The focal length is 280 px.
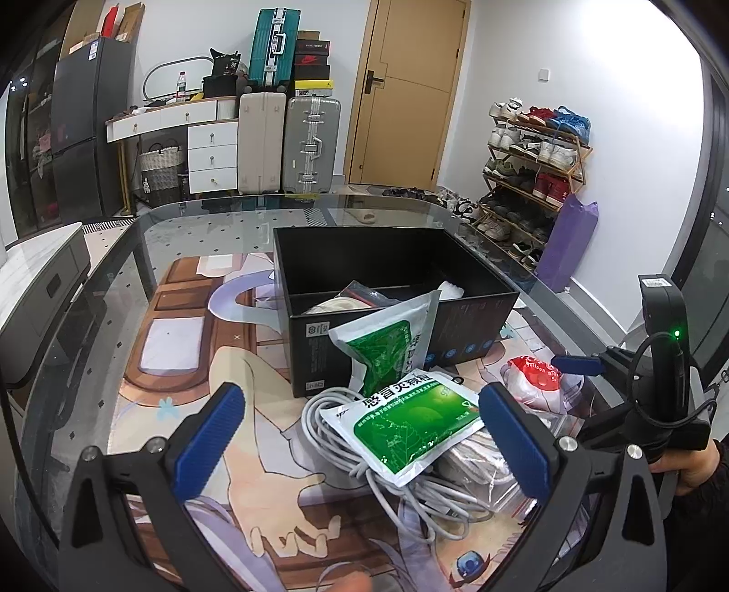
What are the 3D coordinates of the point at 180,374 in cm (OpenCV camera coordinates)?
(-13.8, 5.4, 17.5)

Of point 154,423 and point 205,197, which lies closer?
point 154,423

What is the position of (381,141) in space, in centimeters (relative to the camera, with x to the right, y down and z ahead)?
(16.4, -139.9, 213.6)

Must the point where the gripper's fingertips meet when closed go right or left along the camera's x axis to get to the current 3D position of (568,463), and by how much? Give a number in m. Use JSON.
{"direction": "right", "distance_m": 0.056}

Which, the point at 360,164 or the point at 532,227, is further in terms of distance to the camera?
the point at 360,164

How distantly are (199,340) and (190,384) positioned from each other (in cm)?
4.6

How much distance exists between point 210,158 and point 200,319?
1.764 meters

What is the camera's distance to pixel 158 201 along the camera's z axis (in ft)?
5.011

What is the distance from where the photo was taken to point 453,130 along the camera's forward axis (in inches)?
85.17

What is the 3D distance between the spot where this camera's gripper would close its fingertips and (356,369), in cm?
4.3

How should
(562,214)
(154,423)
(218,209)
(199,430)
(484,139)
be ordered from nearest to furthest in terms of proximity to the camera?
1. (199,430)
2. (154,423)
3. (218,209)
4. (562,214)
5. (484,139)

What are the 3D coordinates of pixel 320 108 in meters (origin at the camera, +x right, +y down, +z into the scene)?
(-0.266, -1.216, 1.428)

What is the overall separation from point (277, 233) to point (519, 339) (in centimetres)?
26.7

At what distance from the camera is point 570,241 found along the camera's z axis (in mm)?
1106

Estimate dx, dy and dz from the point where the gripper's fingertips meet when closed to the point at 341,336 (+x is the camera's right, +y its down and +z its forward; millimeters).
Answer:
(-11, -18, 12)

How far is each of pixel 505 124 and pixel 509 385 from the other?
1.856 meters

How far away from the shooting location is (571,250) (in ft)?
3.761

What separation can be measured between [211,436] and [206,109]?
1.923 metres

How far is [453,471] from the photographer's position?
119 mm

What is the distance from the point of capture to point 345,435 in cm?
13.1

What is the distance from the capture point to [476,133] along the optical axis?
191.1 centimetres

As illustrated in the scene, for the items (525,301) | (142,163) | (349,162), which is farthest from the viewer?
(349,162)

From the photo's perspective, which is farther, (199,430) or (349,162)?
(349,162)

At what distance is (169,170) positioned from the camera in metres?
1.410

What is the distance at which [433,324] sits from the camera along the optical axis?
18.3cm

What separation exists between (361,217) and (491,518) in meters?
0.550

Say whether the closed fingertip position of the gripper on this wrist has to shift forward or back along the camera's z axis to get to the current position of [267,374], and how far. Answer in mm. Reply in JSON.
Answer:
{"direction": "forward", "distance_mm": 63}
